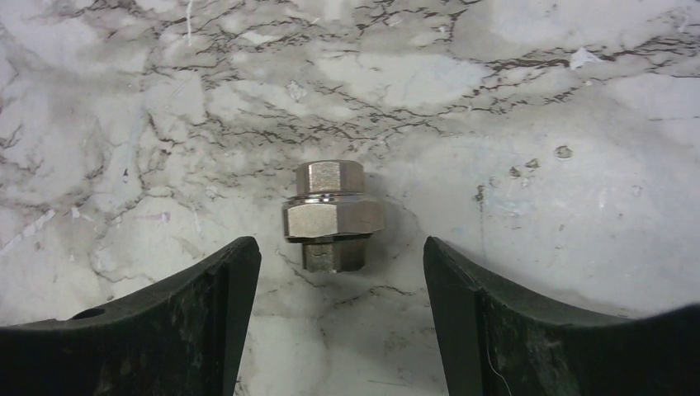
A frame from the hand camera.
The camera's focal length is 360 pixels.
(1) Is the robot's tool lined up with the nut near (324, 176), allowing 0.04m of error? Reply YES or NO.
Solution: YES
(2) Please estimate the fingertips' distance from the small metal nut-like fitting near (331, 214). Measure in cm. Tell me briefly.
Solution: Straight-line range from the fingertips to the small metal nut-like fitting near (331, 214): 3cm.
